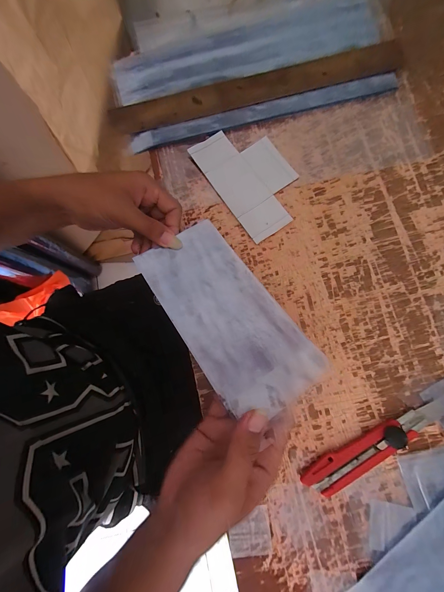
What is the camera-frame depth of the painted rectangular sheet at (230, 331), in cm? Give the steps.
Edges: (152, 249), (287, 407)
Real size across the line of sight ≈ 22.7 cm
Size in pixels = sqrt((287 - 152)^2 + (407 - 249)^2) = 208 px
Focal length ≈ 250 px
Depth = focal length * real size / size in pixels = 250 * 22.7 / 208 = 27.3 cm
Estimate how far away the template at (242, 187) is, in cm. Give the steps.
Edges: (218, 132), (288, 224)
Real size across the line of sight ≈ 15.9 cm
Size in pixels = sqrt((288 - 218)^2 + (224 - 132)^2) = 116 px
Depth = focal length * real size / size in pixels = 250 * 15.9 / 116 = 34.3 cm
